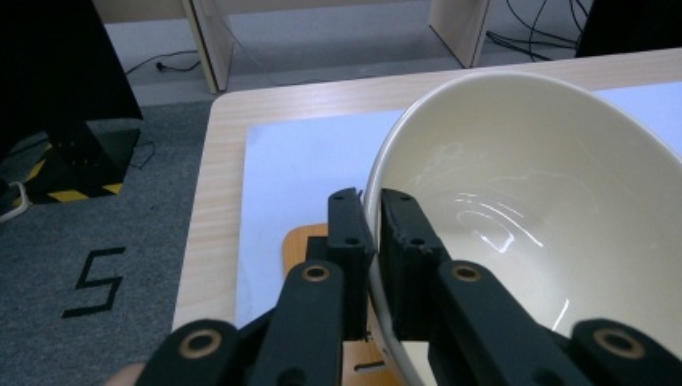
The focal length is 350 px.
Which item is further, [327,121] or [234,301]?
[327,121]

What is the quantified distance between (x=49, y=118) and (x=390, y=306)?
1.372m

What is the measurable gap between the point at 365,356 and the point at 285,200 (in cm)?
11.5

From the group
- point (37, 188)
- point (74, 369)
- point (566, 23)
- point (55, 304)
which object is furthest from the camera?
point (566, 23)

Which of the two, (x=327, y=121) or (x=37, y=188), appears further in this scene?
(x=37, y=188)

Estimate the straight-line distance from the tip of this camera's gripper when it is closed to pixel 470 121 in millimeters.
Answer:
68

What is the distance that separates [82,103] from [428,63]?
1.478 m

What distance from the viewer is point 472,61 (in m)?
1.670

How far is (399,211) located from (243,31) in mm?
2265

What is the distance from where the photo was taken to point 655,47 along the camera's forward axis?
4.071 feet

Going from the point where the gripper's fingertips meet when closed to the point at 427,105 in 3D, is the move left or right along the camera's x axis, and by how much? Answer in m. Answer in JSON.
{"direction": "right", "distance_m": 0.021}

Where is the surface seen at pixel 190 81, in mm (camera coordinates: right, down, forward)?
(-716, -540, 1665)

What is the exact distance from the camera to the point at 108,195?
1153 millimetres

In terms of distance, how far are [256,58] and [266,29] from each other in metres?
0.362

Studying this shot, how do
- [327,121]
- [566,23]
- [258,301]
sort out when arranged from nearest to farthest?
[258,301]
[327,121]
[566,23]

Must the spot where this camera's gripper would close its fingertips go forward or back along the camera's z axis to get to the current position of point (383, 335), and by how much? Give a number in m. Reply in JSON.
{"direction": "back", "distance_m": 0.036}

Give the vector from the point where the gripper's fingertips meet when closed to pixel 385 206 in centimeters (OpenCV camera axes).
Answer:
(0.2, -0.4, -2.1)

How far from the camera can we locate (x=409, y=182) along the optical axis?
0.476ft

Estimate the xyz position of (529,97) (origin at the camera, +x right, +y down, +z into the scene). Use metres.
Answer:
(0.078, -0.040, 0.143)

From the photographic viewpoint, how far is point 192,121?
1.436 meters

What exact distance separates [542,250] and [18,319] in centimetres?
117.6

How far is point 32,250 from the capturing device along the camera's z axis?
3.306 feet

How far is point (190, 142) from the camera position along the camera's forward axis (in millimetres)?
1342

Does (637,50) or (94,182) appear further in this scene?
(637,50)

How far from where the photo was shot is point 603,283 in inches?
5.29

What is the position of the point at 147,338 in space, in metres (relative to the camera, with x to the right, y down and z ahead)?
(-0.460, 0.346, 0.826)

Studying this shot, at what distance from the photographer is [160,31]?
6.753ft
